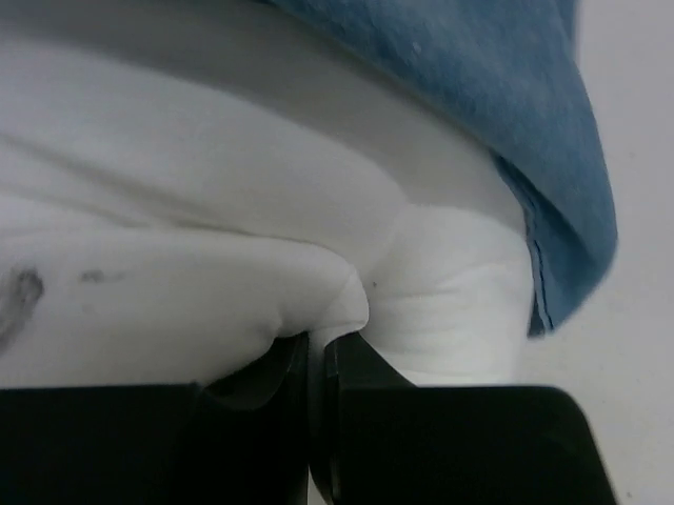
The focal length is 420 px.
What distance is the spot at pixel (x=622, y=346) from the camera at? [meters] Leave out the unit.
0.326
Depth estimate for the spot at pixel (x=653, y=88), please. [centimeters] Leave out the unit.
34.2
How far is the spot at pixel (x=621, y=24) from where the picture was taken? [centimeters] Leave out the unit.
34.5
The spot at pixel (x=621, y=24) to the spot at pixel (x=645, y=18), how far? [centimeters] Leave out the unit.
2.1
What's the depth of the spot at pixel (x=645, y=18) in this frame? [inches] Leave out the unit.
13.6
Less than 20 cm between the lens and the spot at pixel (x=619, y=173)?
no
